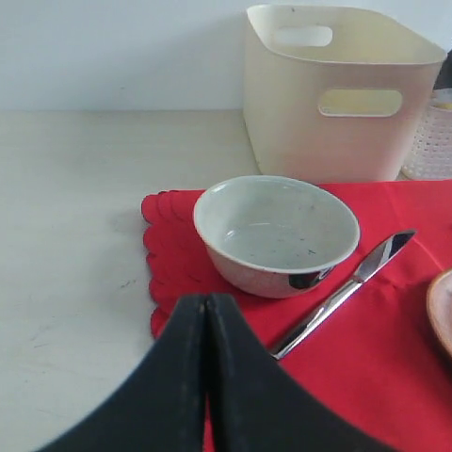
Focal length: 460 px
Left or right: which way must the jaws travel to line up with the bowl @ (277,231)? Right.
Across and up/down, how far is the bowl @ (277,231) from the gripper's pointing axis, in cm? 6.5 centimetres right, 9.1 centimetres down.
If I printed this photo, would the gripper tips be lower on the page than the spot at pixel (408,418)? No.
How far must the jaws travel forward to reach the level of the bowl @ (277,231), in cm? About 27.0 centimetres.
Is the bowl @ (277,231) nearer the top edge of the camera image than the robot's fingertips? Yes.
